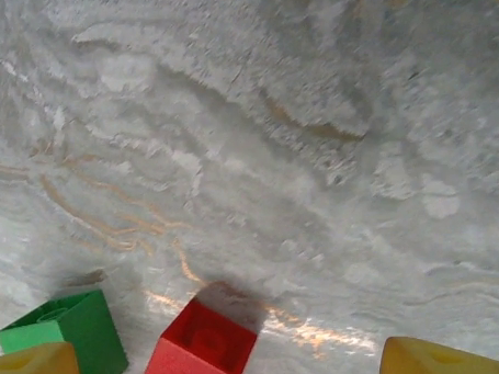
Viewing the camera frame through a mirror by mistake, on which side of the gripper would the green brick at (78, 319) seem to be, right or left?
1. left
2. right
2. right
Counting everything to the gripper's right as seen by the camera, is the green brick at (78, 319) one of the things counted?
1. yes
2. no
2. no
